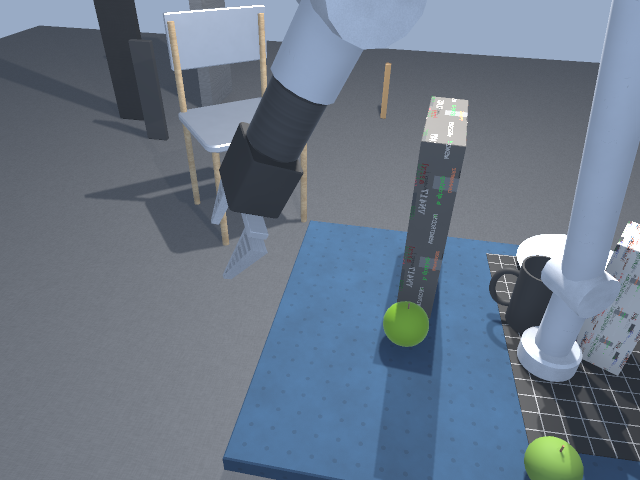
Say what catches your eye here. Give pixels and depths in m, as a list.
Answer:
- mug (524, 294): 0.726 m

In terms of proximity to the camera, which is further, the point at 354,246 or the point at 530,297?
the point at 354,246

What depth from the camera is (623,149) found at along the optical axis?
1.569 feet

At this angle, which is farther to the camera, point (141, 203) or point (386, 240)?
point (141, 203)

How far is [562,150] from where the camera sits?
2919 mm

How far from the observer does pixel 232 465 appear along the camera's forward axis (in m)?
0.591

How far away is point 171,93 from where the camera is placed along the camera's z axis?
3606mm

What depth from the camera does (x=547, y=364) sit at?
0.668 metres

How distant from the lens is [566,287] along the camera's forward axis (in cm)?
60.9

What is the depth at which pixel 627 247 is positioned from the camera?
606 mm

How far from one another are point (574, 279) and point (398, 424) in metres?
0.287

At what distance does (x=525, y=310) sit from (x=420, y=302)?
0.512ft

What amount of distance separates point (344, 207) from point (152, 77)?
52.99 inches

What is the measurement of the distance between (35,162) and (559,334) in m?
2.811

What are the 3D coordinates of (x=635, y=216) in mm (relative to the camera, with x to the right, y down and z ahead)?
(1515, -113, 2325)

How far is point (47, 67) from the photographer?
13.346 ft

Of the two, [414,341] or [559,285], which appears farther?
[414,341]

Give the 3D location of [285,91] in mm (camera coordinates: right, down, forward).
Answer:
(-22, -95, 310)
